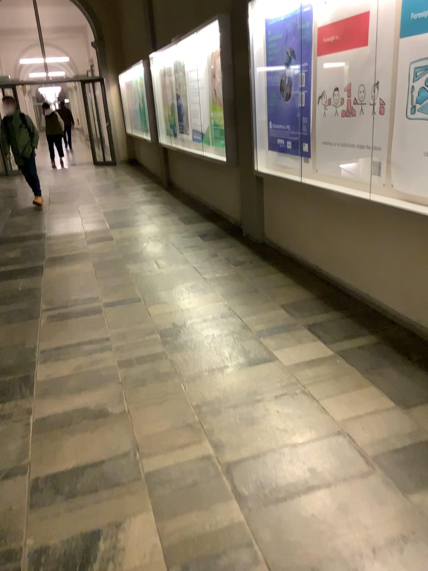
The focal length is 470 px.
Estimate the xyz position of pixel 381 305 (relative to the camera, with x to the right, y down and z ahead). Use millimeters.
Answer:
(1096, 172, 3088)

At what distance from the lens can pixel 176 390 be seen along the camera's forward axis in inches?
97.4

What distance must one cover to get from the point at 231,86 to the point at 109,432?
372 centimetres

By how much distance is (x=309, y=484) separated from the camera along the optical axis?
71.5 inches

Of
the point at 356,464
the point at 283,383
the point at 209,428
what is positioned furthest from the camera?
the point at 283,383

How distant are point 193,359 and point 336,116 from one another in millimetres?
1888

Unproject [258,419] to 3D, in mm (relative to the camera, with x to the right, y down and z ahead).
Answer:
(213, 654, 2211)

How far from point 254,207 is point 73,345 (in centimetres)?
247

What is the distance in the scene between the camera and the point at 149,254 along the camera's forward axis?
4.70 metres

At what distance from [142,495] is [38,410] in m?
0.85

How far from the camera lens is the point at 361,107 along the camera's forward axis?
2926mm

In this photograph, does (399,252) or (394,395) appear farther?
(399,252)

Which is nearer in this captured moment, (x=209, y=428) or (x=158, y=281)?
(x=209, y=428)

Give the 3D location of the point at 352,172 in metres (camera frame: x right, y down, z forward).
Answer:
(0.92, -0.71, 3.14)

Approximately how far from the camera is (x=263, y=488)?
1.81 meters

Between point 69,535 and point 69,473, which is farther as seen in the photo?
point 69,473

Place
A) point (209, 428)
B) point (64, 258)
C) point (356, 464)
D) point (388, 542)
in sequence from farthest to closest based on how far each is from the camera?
point (64, 258)
point (209, 428)
point (356, 464)
point (388, 542)

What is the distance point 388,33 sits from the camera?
8.55 feet

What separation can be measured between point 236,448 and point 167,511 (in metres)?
0.41

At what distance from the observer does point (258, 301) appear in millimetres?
3531

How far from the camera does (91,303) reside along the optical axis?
369cm

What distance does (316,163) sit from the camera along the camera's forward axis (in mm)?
3562

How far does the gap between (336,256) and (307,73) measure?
1.38m
